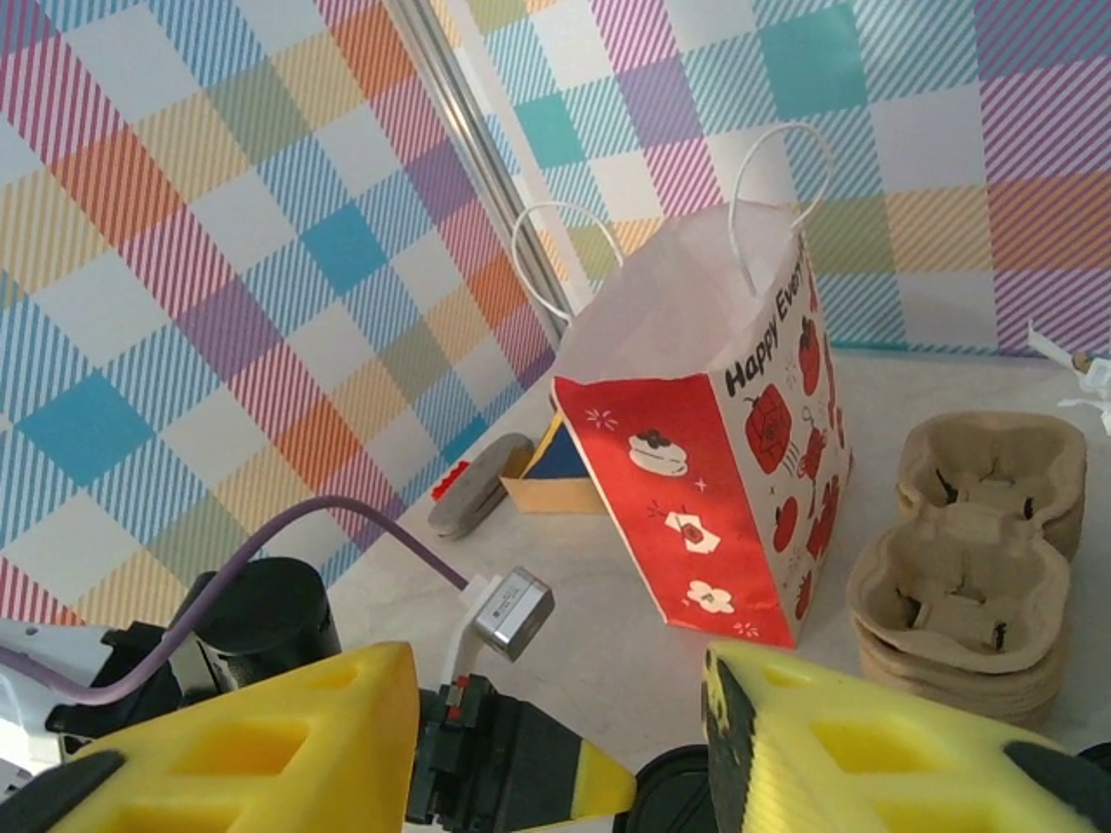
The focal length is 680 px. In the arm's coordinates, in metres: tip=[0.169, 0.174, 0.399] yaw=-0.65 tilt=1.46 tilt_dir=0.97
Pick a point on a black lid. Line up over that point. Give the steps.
Black lid: at (672, 802)
Going straight down, the gripper lands: below the picture
Offset right in the picture ≈ -0.044 m
Offset up in the picture ≈ 0.110 m
Picture right, in the arm's axes = (cos(yaw), sin(yaw)) = (cos(-0.65), sin(-0.65)) = (0.796, -0.605)
Picture up, in the arm's axes = (-sin(yaw), cos(yaw)) = (0.605, 0.796)
Move = offset right × picture right + offset up × picture up = -0.044 × (0.796, -0.605) + 0.110 × (0.605, 0.796) = (0.032, 0.114) m
Goal = tip + move = (0.169, 0.174) + (0.032, 0.114) = (0.201, 0.288) m
Length of the move = √(0.032² + 0.114²) = 0.118 m
Lined up before moving (within 0.02 m)? 0.118 ≥ 0.02, so no
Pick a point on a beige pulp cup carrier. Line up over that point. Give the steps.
Beige pulp cup carrier: at (959, 594)
Going straight down, the gripper lands: below the picture
Offset right in the picture ≈ 0.142 m
Offset up in the picture ≈ 0.244 m
Picture right, in the arm's axes = (cos(yaw), sin(yaw)) = (cos(-0.65), sin(-0.65)) = (0.796, -0.605)
Picture up, in the arm's axes = (-sin(yaw), cos(yaw)) = (0.605, 0.796)
Move = offset right × picture right + offset up × picture up = 0.142 × (0.796, -0.605) + 0.244 × (0.605, 0.796) = (0.261, 0.108) m
Goal = tip + move = (0.169, 0.174) + (0.261, 0.108) = (0.430, 0.282) m
Length of the move = √(0.261² + 0.108²) = 0.282 m
Lined up before moving (within 0.02 m)? 0.282 ≥ 0.02, so no
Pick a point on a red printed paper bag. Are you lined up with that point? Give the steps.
Red printed paper bag: at (696, 386)
Going straight down, the gripper lands: below the picture
Offset right in the picture ≈ 0.030 m
Offset up in the picture ≈ 0.266 m
Picture right, in the arm's axes = (cos(yaw), sin(yaw)) = (cos(-0.65), sin(-0.65)) = (0.796, -0.605)
Picture up, in the arm's axes = (-sin(yaw), cos(yaw)) = (0.605, 0.796)
Move = offset right × picture right + offset up × picture up = 0.030 × (0.796, -0.605) + 0.266 × (0.605, 0.796) = (0.185, 0.194) m
Goal = tip + move = (0.169, 0.174) + (0.185, 0.194) = (0.354, 0.368) m
Length of the move = √(0.185² + 0.194²) = 0.268 m
Lined up (within 0.02 m)? 0.268 ≥ 0.02, so no
